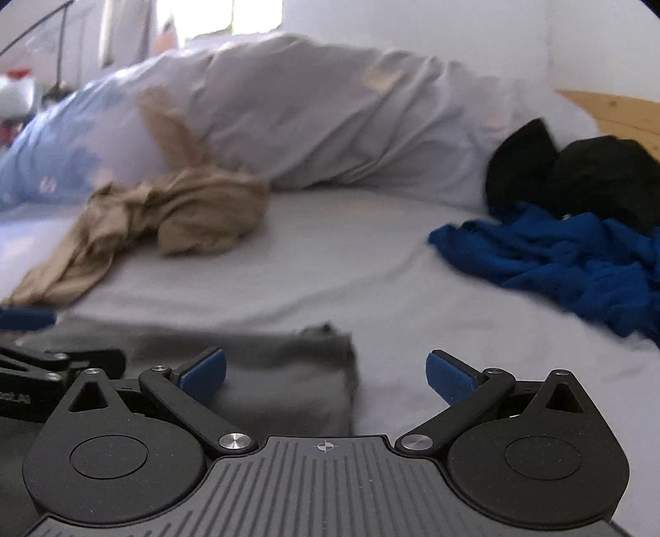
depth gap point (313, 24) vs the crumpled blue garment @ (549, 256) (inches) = 22.8
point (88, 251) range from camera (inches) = 10.0
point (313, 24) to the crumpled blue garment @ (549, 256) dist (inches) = 44.0
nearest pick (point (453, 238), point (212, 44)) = point (453, 238)
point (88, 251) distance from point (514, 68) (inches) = 55.2
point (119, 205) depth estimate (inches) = 11.4
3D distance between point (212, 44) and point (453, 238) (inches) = 47.9
